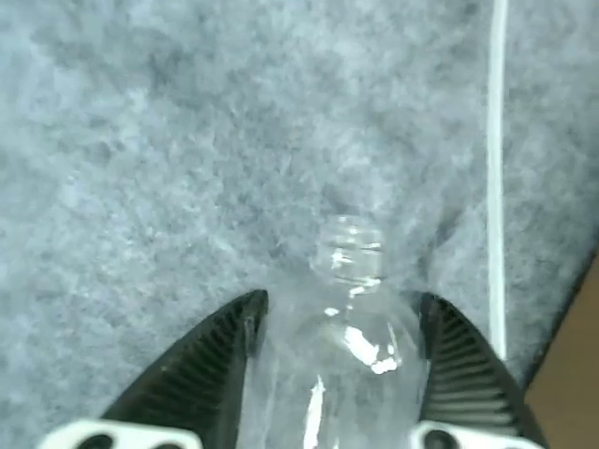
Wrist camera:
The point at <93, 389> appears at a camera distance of 123 millimeters.
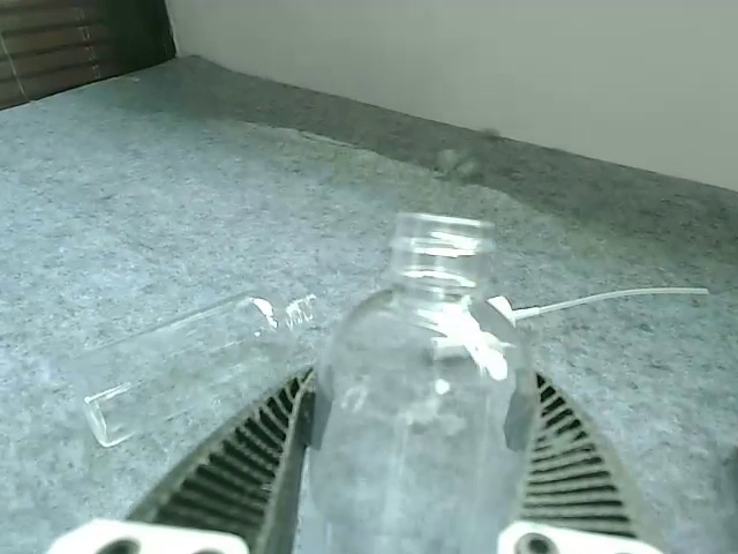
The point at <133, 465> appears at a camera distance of 221 millimeters.
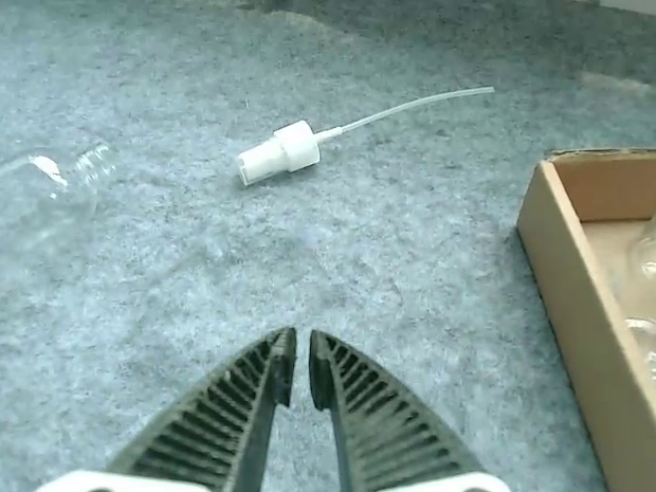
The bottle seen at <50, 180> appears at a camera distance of 257 millimeters.
